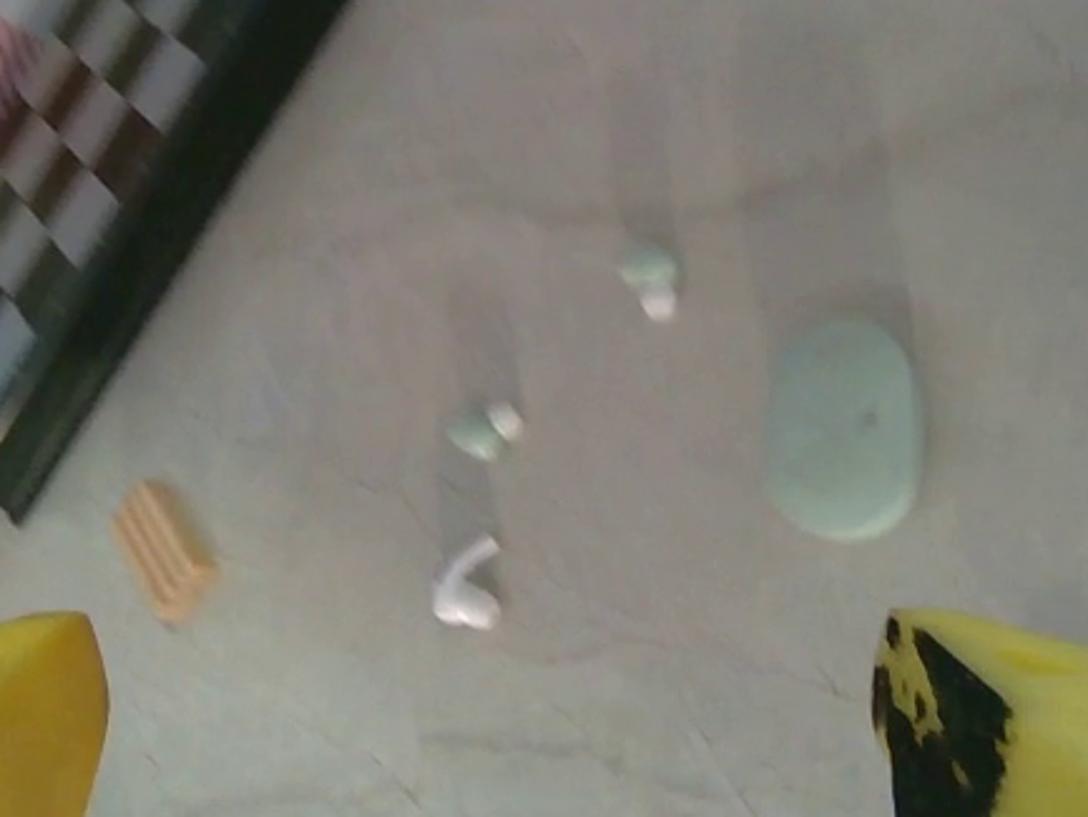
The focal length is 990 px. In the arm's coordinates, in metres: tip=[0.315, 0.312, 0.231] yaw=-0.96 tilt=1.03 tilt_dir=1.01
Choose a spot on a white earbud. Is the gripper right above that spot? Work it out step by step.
White earbud: at (468, 607)
Where the gripper would land: (937, 724)
Offset right in the picture ≈ -0.139 m
Offset up in the picture ≈ 0.040 m
Picture right, in the arm's axes = (cos(yaw), sin(yaw)) = (cos(-0.96), sin(-0.96)) = (0.574, -0.819)
Picture up, in the arm's axes = (-sin(yaw), cos(yaw)) = (0.819, 0.574)
Move = offset right × picture right + offset up × picture up = -0.139 × (0.574, -0.819) + 0.040 × (0.819, 0.574) = (-0.047, 0.137) m
Goal = tip + move = (0.315, 0.312) + (-0.047, 0.137) = (0.268, 0.449) m
Length of the move = √((-0.047)² + 0.137²) = 0.145 m
Lined up (within 0.02 m)? 0.145 ≥ 0.02, so no
